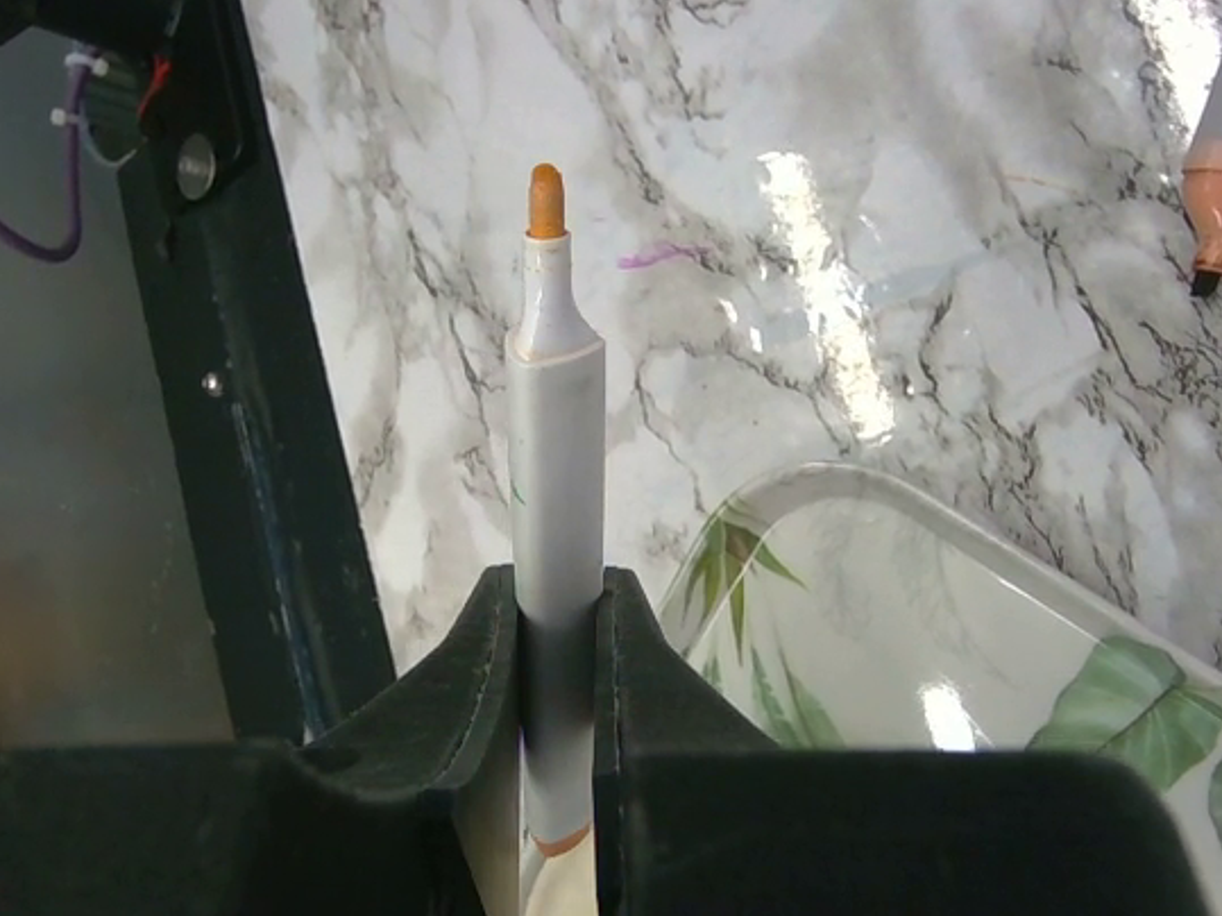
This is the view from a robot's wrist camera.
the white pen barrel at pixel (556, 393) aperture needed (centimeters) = 1.2
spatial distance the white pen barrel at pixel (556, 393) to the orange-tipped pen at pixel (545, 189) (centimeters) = 2.4
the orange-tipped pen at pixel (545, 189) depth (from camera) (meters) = 0.103
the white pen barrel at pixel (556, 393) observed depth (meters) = 0.108
